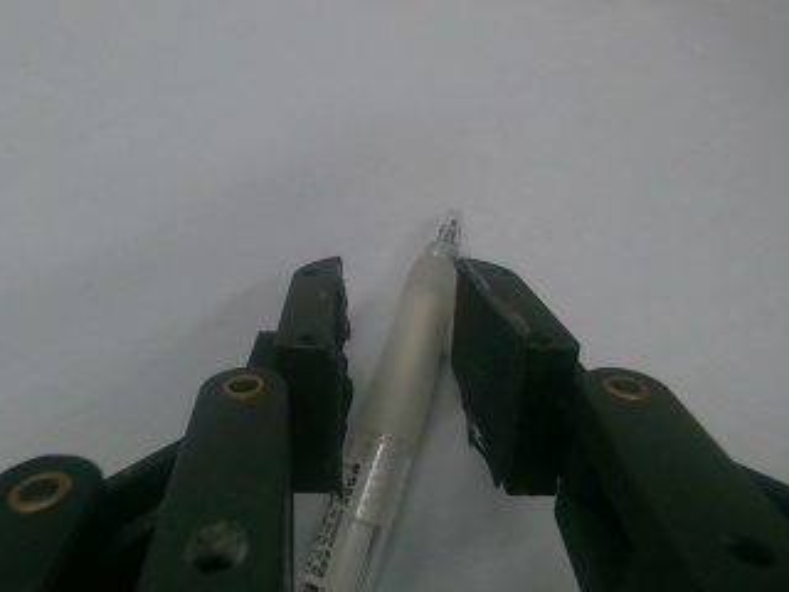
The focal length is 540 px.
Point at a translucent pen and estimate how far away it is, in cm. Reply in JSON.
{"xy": [385, 427], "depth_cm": 9.9}
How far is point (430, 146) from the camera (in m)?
0.139
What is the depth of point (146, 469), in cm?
6.6
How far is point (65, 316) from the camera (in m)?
0.115
